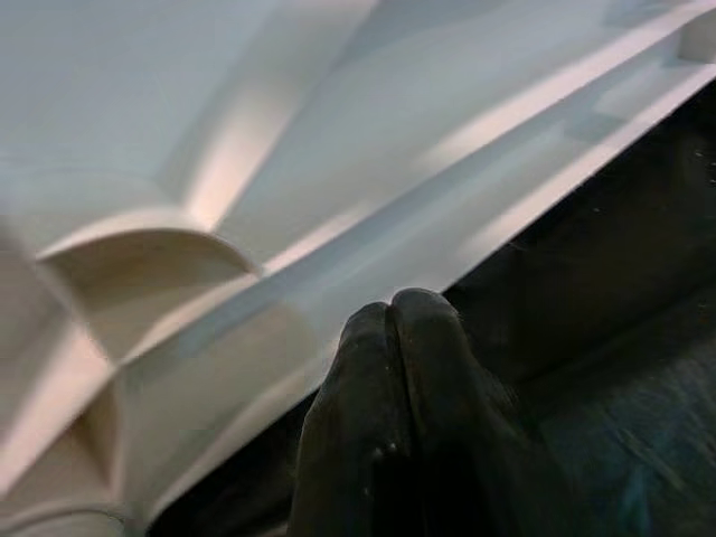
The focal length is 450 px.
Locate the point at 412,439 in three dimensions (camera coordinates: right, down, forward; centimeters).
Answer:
(0.7, 2.4, 6.1)

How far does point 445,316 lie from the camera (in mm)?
78

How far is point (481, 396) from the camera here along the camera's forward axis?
0.201 feet

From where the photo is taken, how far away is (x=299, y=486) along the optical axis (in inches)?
2.32

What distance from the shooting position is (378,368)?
6.8 centimetres

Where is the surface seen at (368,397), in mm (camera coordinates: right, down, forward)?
(1, 19, 63)

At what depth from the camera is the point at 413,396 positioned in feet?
0.213

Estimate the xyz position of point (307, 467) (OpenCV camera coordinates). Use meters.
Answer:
(-0.007, 0.027, 0.059)

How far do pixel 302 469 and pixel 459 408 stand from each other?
0.073 ft

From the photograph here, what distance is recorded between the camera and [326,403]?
2.55 inches

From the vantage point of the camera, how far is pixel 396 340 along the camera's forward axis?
76mm

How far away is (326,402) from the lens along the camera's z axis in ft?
0.213

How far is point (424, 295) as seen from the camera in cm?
8.7
